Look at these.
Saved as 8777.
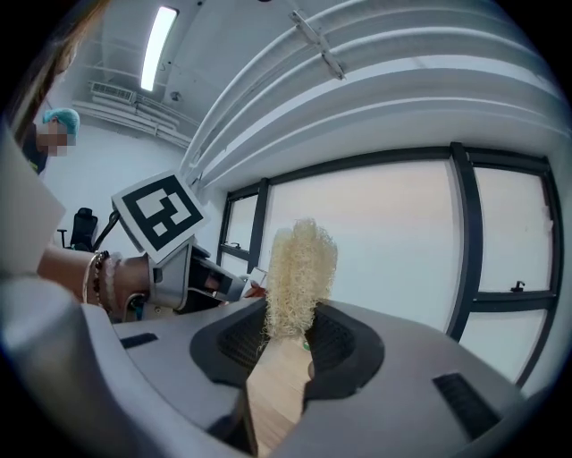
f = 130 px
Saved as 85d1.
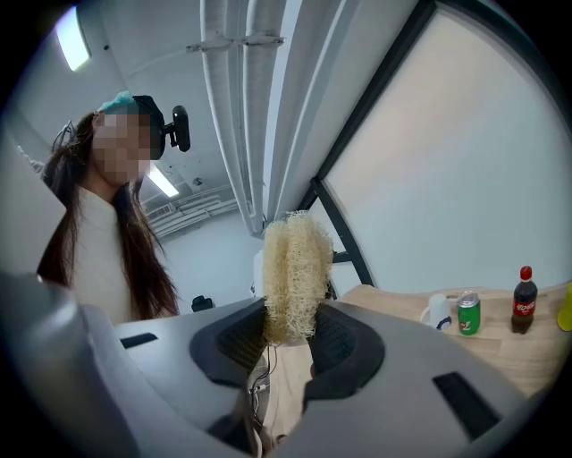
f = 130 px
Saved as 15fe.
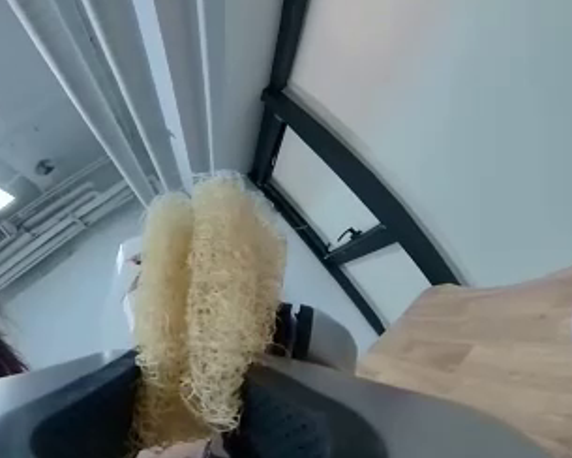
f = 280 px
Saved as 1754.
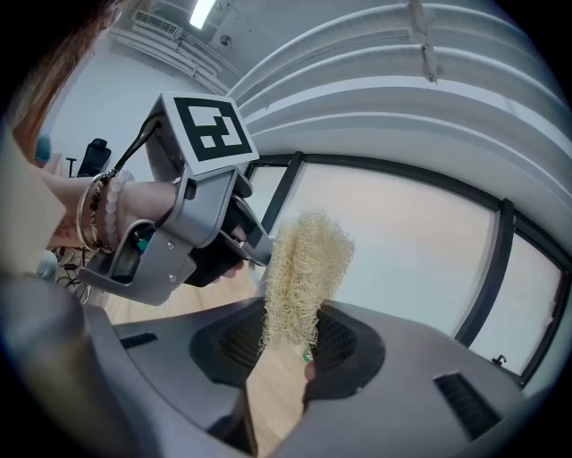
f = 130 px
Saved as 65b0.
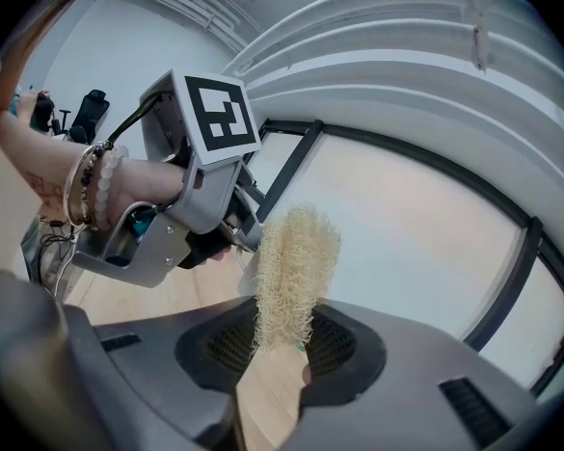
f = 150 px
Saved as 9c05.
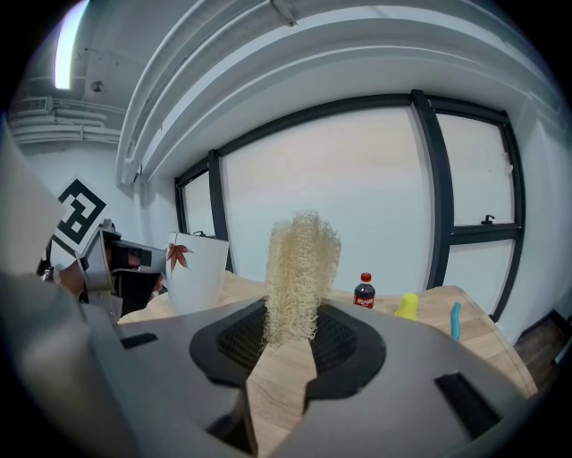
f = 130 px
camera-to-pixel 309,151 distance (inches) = 32.4
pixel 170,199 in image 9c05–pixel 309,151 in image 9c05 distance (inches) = 71.7
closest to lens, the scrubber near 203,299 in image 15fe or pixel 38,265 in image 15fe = scrubber near 203,299 in image 15fe
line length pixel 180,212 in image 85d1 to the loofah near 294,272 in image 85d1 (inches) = 124.8
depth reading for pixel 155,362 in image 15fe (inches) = 3.3
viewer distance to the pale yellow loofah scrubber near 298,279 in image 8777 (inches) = 3.9
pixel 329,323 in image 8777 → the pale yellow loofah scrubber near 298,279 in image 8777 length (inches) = 1.5
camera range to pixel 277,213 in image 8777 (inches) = 53.6
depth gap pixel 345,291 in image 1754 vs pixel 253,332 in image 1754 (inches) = 27.9
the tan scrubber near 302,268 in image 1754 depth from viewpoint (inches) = 3.7
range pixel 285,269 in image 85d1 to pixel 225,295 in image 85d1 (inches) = 109.3
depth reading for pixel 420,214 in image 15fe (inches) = 49.0
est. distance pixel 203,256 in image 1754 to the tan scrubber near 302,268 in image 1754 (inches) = 3.9
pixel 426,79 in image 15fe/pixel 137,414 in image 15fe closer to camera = pixel 137,414 in image 15fe
